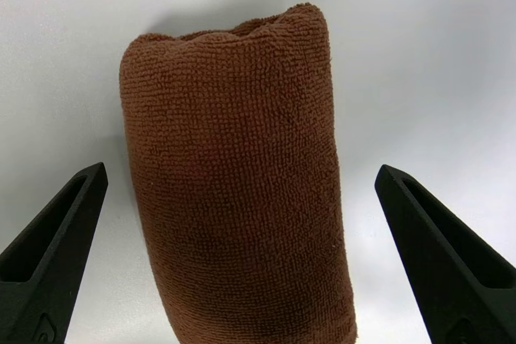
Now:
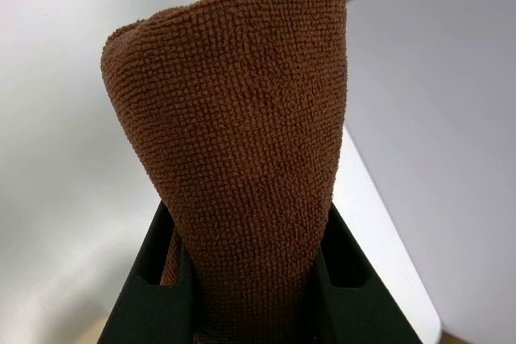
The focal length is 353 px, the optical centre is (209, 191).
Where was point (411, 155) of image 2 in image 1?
out of view
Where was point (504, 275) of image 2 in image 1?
out of view
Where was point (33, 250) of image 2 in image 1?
hidden
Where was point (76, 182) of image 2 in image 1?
[115, 230]
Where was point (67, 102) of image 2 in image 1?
hidden
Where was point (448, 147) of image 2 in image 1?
out of view
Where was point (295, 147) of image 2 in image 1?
on the gripper
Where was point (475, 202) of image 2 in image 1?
out of view
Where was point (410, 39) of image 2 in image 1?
out of view
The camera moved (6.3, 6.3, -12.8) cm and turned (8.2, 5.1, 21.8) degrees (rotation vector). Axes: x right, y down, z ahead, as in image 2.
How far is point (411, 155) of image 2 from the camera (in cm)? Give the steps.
Same point in image 1: out of view, so can't triangulate
Depth: about 31.4 cm
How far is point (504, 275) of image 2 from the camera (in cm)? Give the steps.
Same point in image 1: out of view, so can't triangulate
Depth: about 31.3 cm
